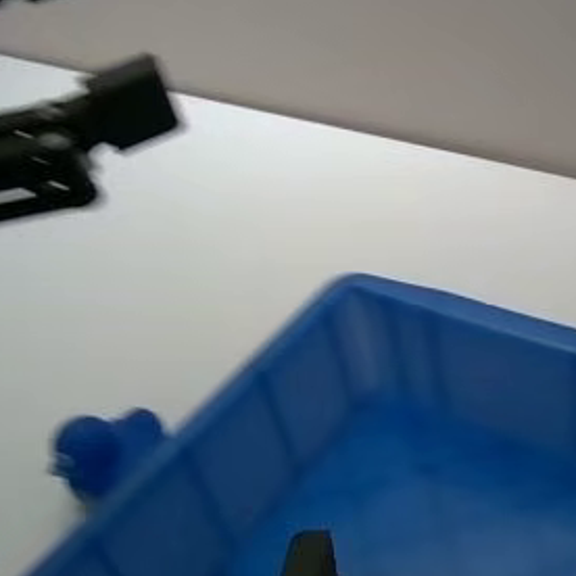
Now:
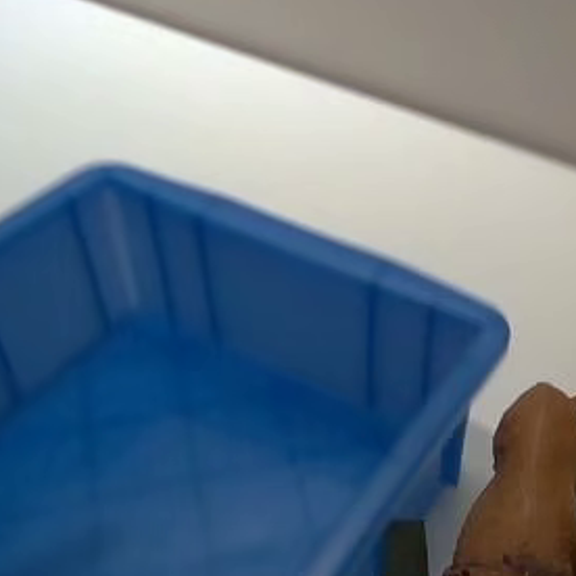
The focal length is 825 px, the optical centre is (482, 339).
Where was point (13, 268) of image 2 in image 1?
[292, 368]
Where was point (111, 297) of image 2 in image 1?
[357, 380]
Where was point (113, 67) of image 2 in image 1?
[320, 174]
